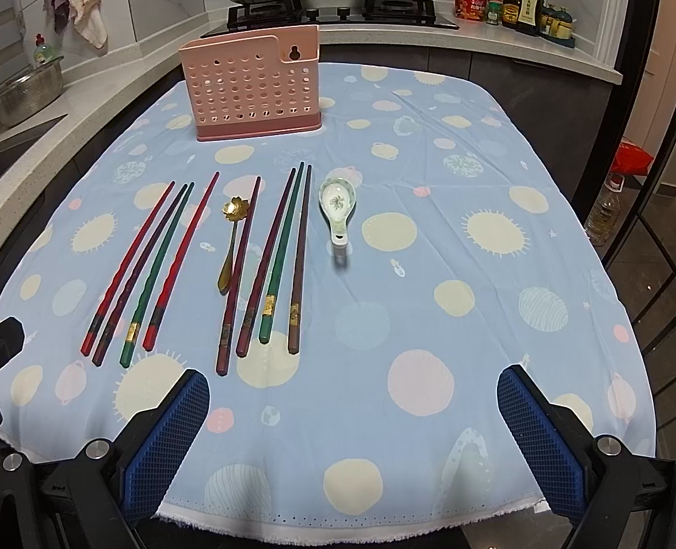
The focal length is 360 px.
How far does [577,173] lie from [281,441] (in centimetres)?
130.6

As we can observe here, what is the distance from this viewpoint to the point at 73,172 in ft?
1.58

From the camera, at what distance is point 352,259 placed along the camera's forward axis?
1.006ft

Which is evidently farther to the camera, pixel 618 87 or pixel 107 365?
pixel 618 87

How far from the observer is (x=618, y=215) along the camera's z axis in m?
1.21

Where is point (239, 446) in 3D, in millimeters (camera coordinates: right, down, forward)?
(-64, 108, 201)

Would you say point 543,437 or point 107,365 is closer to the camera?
point 543,437

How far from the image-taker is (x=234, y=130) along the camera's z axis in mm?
463

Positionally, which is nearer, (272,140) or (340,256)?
(340,256)

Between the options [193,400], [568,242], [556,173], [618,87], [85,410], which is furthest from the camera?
[556,173]

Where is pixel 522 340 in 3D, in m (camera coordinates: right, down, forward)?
(0.142, 0.051, 0.246)

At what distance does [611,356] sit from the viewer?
9.01 inches

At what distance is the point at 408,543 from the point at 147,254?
1.074 feet

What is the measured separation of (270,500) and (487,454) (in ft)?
0.45

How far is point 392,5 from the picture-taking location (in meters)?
0.91

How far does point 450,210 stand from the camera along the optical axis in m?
0.35

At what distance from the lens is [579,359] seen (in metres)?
0.23

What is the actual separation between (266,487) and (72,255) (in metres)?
0.33

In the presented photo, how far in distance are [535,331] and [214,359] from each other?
24.7 cm

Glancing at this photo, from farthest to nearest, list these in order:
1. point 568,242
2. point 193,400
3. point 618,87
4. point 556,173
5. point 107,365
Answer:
point 556,173 → point 618,87 → point 568,242 → point 107,365 → point 193,400

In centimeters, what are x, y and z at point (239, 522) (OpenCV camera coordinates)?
(-6.0, 14.6, 16.8)

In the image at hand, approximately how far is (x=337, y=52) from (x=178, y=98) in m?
0.44

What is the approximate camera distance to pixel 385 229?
331mm
